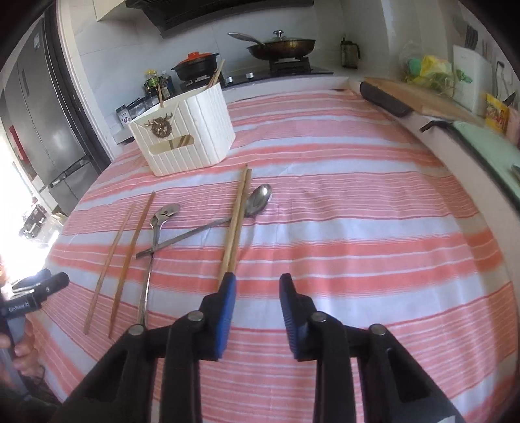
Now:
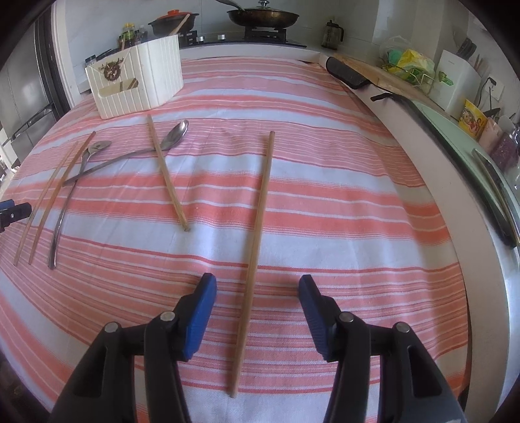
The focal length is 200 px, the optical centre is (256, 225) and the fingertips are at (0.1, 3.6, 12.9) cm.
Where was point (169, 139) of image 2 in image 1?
[252, 204]
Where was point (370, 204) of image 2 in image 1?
[444, 249]
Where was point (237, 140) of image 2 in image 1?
[321, 202]
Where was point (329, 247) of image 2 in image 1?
[418, 298]
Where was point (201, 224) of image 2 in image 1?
[318, 297]
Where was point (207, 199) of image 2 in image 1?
[316, 272]
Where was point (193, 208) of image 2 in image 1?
[305, 283]
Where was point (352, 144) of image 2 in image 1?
[417, 187]
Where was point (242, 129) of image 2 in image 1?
[320, 187]
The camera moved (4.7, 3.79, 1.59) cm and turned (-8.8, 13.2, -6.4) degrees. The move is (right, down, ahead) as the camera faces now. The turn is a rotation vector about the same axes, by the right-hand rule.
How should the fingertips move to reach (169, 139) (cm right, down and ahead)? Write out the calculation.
In image 1: (252, 204)
Lens distortion: too large to triangulate
Depth by eye ≈ 18.9 cm
Right of the camera ≈ -9.5 cm
Down from the camera ≈ -9.4 cm
Offset = (right, down, depth) - fingertips = (-9.5, -9.4, 18.9) - (0.1, 3.6, 12.9) = (-9.6, -13.0, 6.0) cm
Would the fingertips close on that exact spot? no
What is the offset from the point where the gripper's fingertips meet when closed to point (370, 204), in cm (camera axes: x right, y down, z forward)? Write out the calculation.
In image 1: (444, 249)
Lens distortion: too large to triangulate
Depth by eye ≈ 16.0 cm
Right of the camera ≈ 10.4 cm
Down from the camera ≈ -1.9 cm
Offset = (right, down, depth) - fingertips = (10.4, -1.9, 16.0) - (0.1, 3.6, 12.9) = (10.3, -5.5, 3.1) cm
Would the fingertips close on that exact spot? no
